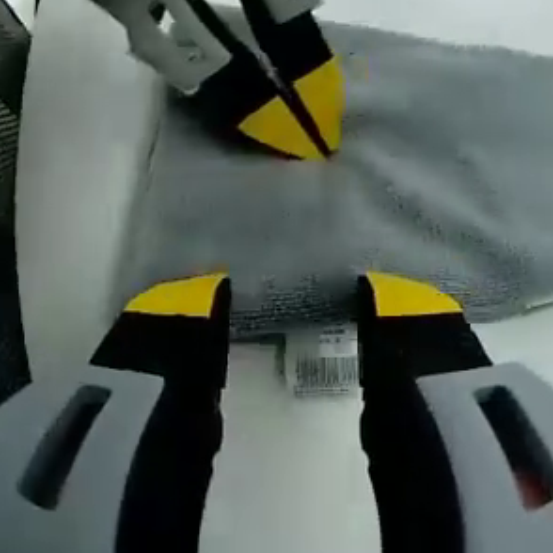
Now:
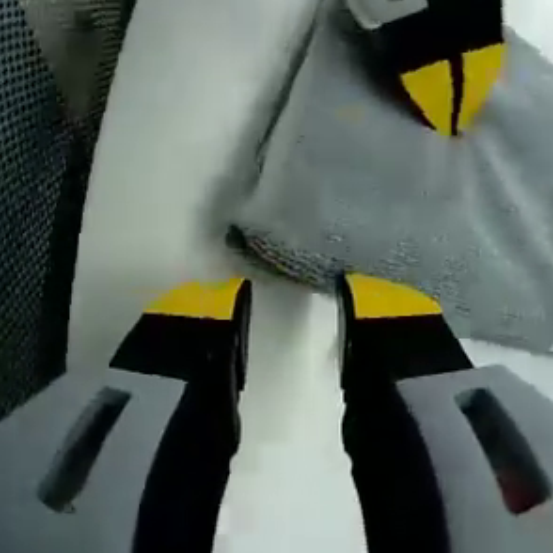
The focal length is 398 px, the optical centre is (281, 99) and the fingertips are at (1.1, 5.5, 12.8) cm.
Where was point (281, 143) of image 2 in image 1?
[146, 229]
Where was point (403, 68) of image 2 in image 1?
[238, 119]
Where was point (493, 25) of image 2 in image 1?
[317, 44]
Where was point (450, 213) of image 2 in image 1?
[345, 226]
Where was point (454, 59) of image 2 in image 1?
[285, 92]
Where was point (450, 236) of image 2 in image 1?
[352, 246]
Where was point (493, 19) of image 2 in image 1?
[315, 38]
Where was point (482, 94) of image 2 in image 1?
[338, 108]
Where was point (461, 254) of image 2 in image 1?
[371, 259]
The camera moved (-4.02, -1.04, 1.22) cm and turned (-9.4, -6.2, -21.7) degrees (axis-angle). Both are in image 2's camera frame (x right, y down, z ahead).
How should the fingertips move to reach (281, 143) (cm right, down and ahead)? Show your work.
Same point in image 1: (146, 229)
Lens distortion: too large to triangulate
Depth ≈ 14.4 cm
Right of the camera = (x − centre x) × depth ÷ focal length = (281 − 281) × 14.4 ÷ 398 = 0.0 cm
Down from the camera = (y − centre y) × depth ÷ focal length = (143 − 99) × 14.4 ÷ 398 = 1.6 cm
Offset = (right, down, depth) − fingertips = (0.0, 1.6, 14.4) − (1.1, 5.5, 12.8) = (-1.1, -3.9, 1.6) cm
Between the fingers? no
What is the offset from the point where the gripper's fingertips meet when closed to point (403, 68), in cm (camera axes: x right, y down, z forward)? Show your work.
Same point in image 1: (238, 119)
Lens distortion: small
Corrected for the turn = (238, 119) rotated by (9.4, 6.2, 21.7) degrees = (288, 46)
Parallax in x = 288 − 403 = -115 px
Pixels from centre = 288 − 281 = 7 px
Depth = (focal length × move right − pixels from centre × move ahead) ÷ parallax = (398 × (-4.02) − 7 × 1.22) ÷ (-115) = (-1599.96 − 8.54) ÷ (-115) = -1608.5 ÷ (-115) = 14.0 cm
Right of the camera = (x − centre x) × depth ÷ focal length = (403 − 281) × 14.0 ÷ 398 = 4.3 cm
Down from the camera = (y − centre y) × depth ÷ focal length = (68 − 99) × 14.0 ÷ 398 = -1.1 cm
Offset = (right, down, depth) − fingertips = (4.3, -1.1, 14.0) − (1.1, 5.5, 12.8) = (3.2, -6.6, 1.2) cm
Between the fingers? no
